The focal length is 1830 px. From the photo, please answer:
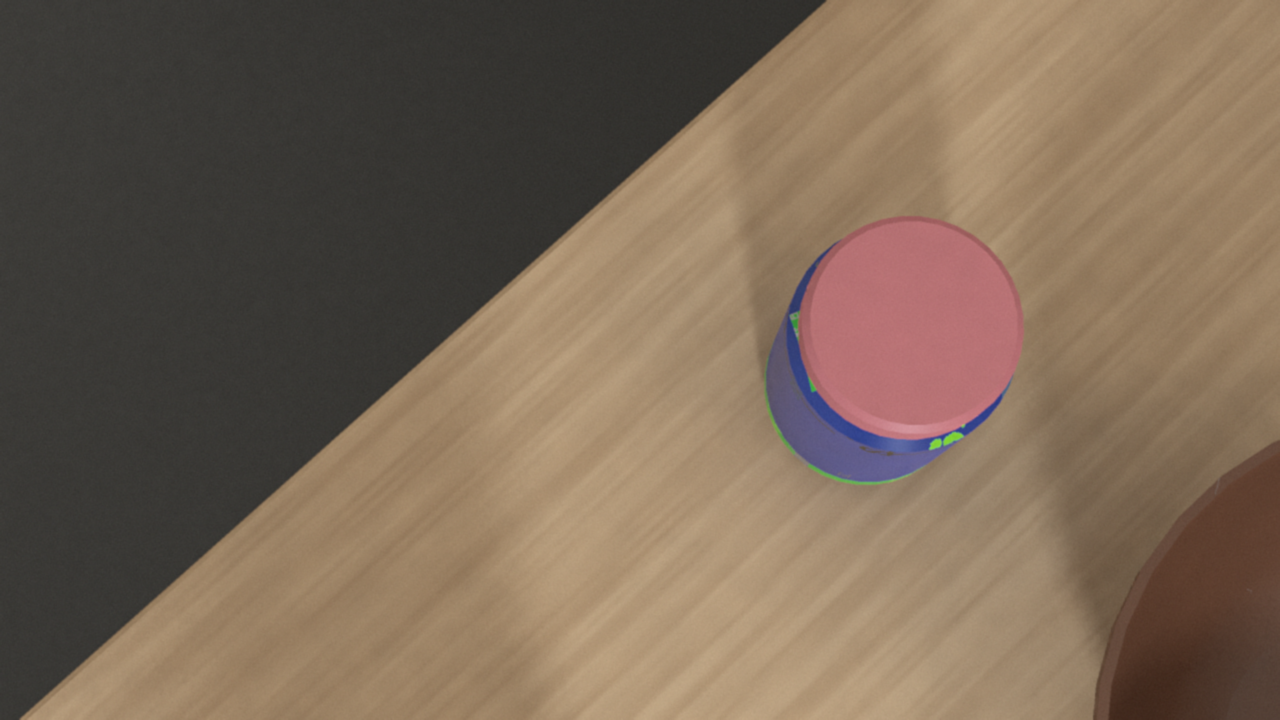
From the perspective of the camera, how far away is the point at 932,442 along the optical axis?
0.485m

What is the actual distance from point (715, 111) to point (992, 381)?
16.5 cm

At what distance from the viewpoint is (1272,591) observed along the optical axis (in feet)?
1.835

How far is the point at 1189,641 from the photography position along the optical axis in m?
0.551

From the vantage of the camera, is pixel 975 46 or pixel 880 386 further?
pixel 975 46

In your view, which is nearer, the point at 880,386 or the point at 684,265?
the point at 880,386

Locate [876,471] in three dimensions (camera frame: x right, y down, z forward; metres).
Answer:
(0.069, 0.032, 0.531)

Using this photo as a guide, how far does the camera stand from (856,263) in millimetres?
474

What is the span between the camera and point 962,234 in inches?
18.74

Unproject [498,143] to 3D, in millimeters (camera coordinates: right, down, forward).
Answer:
(-98, -150, 1268)

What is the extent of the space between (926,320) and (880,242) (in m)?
0.024

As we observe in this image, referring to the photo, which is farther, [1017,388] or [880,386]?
[1017,388]

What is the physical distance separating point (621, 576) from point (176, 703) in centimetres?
14.2

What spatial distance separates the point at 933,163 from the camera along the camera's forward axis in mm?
591

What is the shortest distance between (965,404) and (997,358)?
15 millimetres

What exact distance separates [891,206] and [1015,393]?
0.235 feet

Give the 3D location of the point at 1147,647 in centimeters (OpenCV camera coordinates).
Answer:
(14.9, 8.4, 53.6)

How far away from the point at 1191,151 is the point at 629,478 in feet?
0.692

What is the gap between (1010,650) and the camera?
0.564 m

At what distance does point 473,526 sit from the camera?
570 millimetres

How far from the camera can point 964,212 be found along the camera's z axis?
58.8cm
